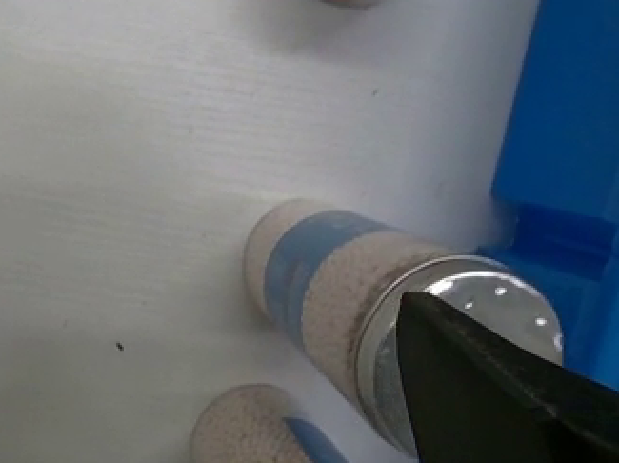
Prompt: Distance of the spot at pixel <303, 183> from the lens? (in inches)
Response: 13.4 inches

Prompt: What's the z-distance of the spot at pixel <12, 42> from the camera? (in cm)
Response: 29.3 centimeters

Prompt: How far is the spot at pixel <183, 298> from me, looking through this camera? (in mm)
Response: 332 millimeters

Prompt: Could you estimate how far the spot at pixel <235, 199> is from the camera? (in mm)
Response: 332 millimeters

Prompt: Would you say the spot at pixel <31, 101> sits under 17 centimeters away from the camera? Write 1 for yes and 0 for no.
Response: 0

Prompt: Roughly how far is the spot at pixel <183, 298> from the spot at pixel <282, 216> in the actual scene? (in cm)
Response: 5.8 centimeters

